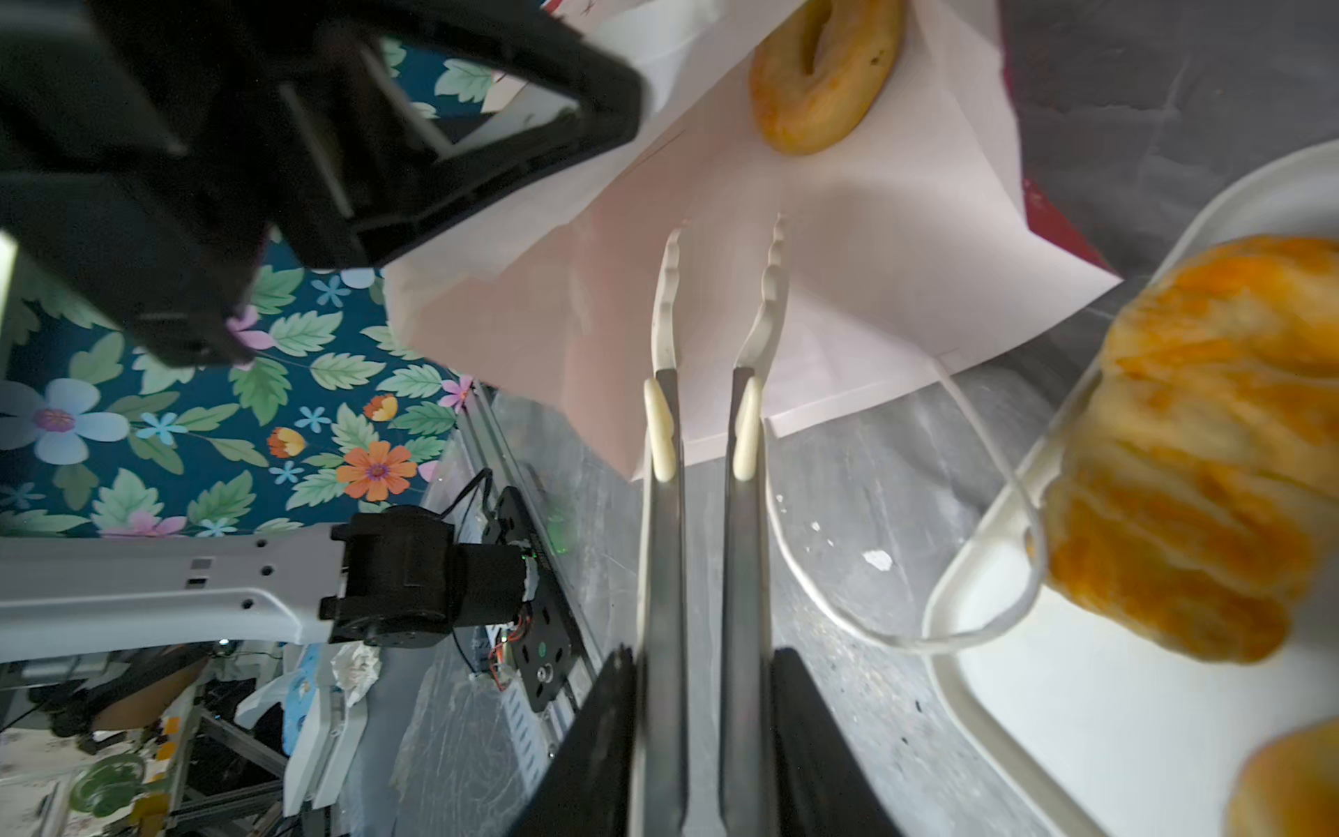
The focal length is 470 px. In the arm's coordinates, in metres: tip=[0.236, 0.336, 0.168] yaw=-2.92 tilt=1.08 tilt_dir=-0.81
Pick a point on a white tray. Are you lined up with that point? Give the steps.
White tray: at (1118, 730)
Going straight down, the gripper lands at: (941, 639)
Offset right in the image ≈ 0.049 m
Offset up in the image ≈ -0.025 m
Image right, in the arm's axes = (cos(yaw), sin(yaw)) = (cos(-2.92), sin(-2.92)) = (-0.976, -0.220)
Image up, in the arm's axes = (-sin(yaw), cos(yaw)) = (0.220, -0.976)
Move = offset right × image right + offset up × image up = 0.049 × (-0.976, -0.220) + (-0.025) × (0.220, -0.976) = (-0.053, 0.014) m
New position = tip + move = (0.236, 0.336) + (-0.053, 0.014) = (0.183, 0.350) m
Distance to move = √((-0.053)² + 0.014²) = 0.055 m
Lined up (within 0.02 m)? 0.055 ≥ 0.02, so no
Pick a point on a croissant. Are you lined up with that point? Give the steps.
Croissant: at (1192, 495)
Going straight down, the gripper lands at: (941, 639)
Offset right in the image ≈ 0.084 m
Offset up in the image ≈ 0.036 m
Image right, in the arm's axes = (cos(yaw), sin(yaw)) = (cos(-2.92), sin(-2.92)) = (-0.976, -0.220)
Image up, in the arm's axes = (-sin(yaw), cos(yaw)) = (0.220, -0.976)
Move = offset right × image right + offset up × image up = 0.084 × (-0.976, -0.220) + 0.036 × (0.220, -0.976) = (-0.074, -0.054) m
New position = tip + move = (0.236, 0.336) + (-0.074, -0.054) = (0.162, 0.282) m
Distance to move = √((-0.074)² + (-0.054)²) = 0.092 m
Lined up (within 0.02 m)? 0.092 ≥ 0.02, so no
